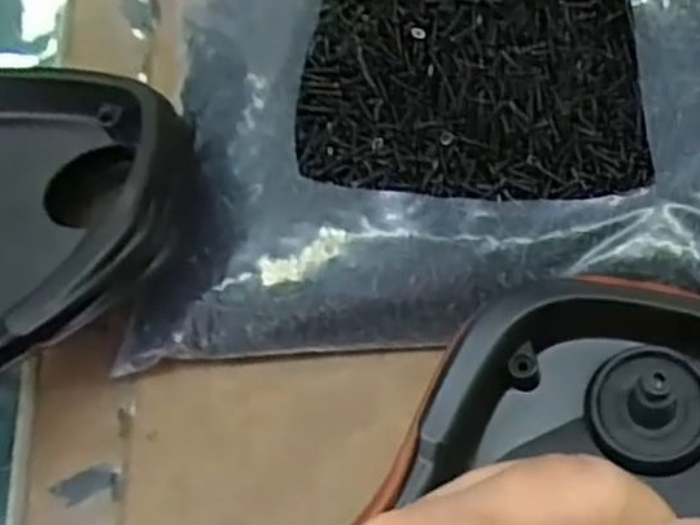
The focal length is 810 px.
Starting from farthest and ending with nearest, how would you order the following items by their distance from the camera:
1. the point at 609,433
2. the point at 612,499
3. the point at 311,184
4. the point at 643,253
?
1. the point at 311,184
2. the point at 643,253
3. the point at 609,433
4. the point at 612,499

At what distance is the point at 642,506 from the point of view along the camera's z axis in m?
0.162

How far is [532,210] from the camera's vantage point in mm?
302

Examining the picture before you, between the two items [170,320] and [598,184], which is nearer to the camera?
[598,184]

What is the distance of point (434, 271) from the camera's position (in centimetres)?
30.6

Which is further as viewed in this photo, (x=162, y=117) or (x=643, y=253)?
(x=162, y=117)

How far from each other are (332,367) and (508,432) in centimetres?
10.1

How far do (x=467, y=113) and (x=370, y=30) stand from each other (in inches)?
2.23

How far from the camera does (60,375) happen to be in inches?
14.31

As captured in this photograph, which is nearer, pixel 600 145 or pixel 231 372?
pixel 600 145

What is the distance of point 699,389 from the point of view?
0.811 ft

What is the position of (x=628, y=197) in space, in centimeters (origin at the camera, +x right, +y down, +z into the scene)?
(10.4, -2.5, 29.4)

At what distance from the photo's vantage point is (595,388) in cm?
25.6

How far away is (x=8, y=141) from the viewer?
383 millimetres

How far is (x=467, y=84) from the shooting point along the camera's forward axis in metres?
0.335

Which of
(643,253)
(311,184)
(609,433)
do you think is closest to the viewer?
(609,433)

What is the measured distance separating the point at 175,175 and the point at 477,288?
0.403 ft

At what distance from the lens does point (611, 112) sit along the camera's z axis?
30.9 centimetres

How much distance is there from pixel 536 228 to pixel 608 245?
0.028m

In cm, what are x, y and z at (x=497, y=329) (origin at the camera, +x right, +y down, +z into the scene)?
(4.5, 2.1, 24.8)

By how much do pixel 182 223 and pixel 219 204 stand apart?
17mm

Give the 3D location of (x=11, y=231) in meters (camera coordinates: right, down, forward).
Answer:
(-0.124, -0.010, 0.351)

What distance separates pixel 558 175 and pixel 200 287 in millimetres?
143
